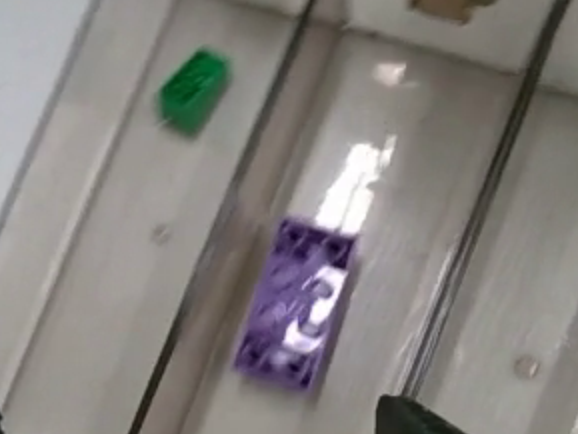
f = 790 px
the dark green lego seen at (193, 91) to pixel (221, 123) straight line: 19 mm
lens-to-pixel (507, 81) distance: 340 mm
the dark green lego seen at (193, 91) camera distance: 339 mm
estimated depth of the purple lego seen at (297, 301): 302 mm
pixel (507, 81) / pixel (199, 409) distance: 184 mm
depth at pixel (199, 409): 315 mm
